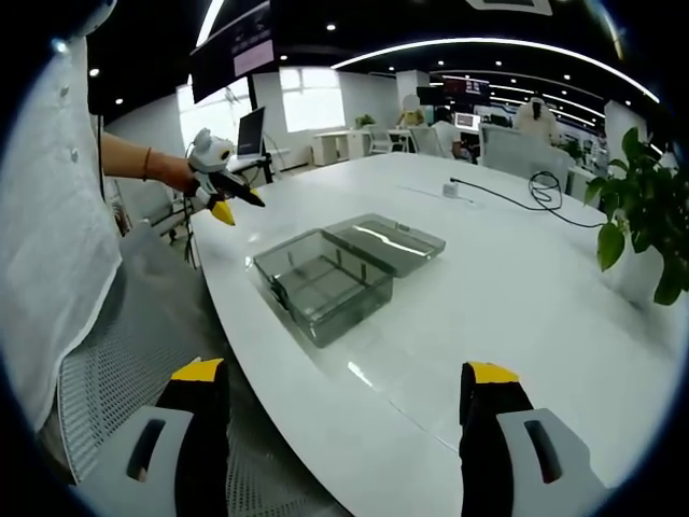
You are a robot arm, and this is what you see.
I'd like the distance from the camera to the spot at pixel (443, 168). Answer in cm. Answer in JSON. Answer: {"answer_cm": 85.8}
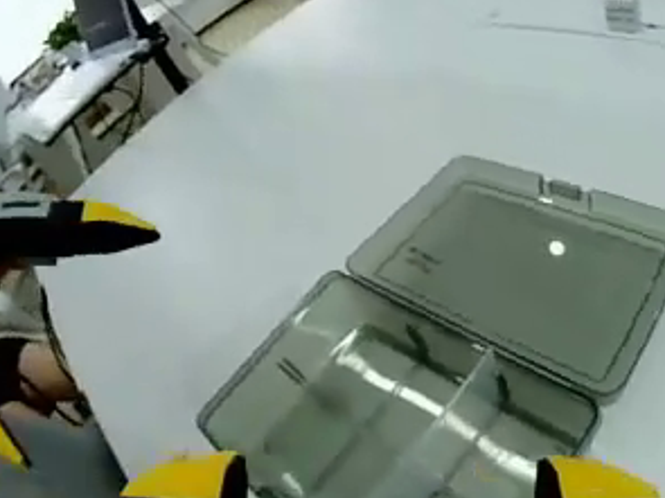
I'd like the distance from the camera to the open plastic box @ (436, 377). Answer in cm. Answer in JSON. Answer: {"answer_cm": 24.5}
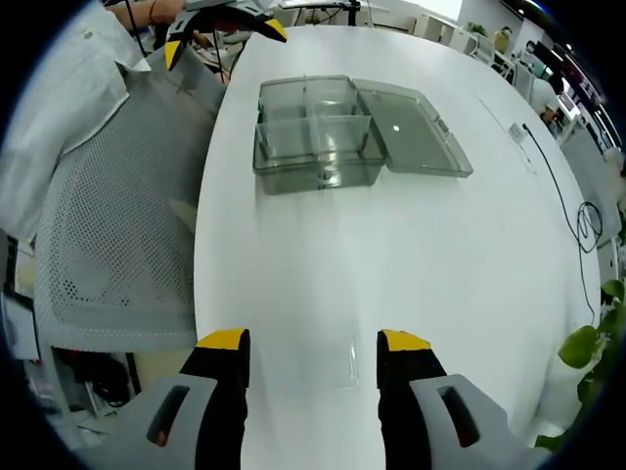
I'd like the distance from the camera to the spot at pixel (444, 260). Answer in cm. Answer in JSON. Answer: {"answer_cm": 17.7}
